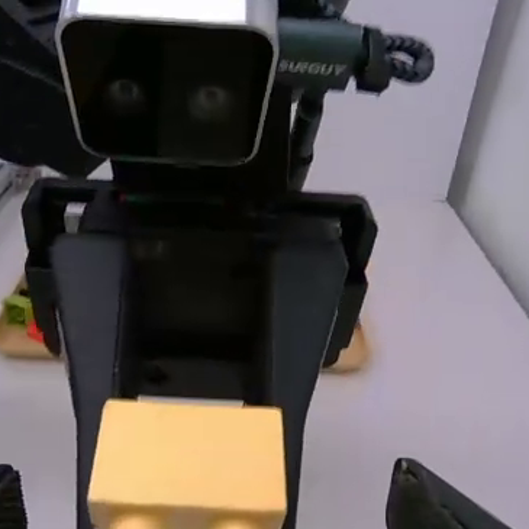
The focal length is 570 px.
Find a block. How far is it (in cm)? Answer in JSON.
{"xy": [187, 481], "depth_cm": 9.2}
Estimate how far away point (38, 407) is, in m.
0.50
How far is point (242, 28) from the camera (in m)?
0.10
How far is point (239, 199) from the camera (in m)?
0.16
